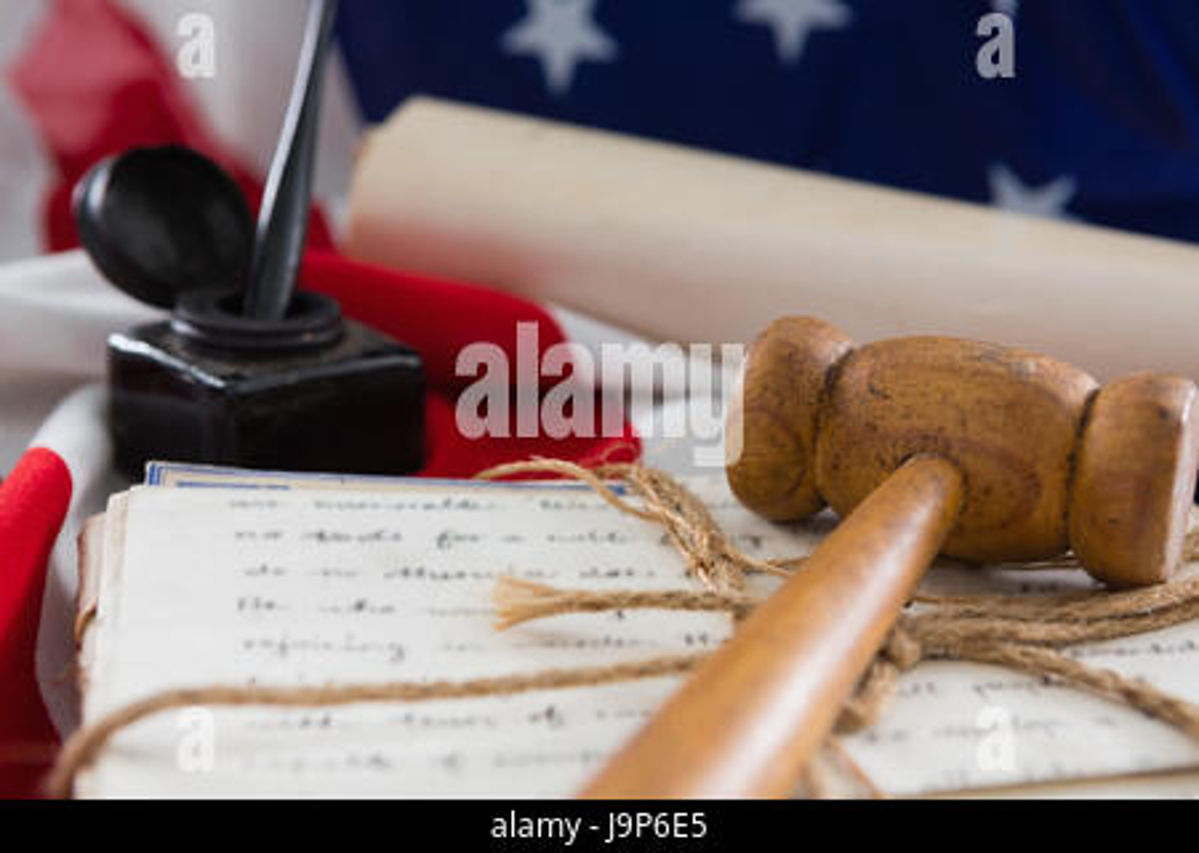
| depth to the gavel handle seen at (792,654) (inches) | 12.7 |
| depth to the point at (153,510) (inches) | 15.2 |
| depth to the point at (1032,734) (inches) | 13.6 |
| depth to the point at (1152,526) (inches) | 14.7 |
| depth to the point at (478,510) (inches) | 16.0 |
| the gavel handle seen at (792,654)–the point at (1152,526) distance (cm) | 9.2 |
